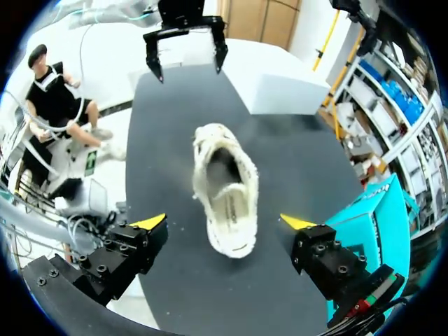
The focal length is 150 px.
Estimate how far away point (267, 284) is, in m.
0.204
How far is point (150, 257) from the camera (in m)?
0.070
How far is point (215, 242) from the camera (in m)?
0.223
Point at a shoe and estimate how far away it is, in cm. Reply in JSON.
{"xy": [226, 174], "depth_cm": 31.1}
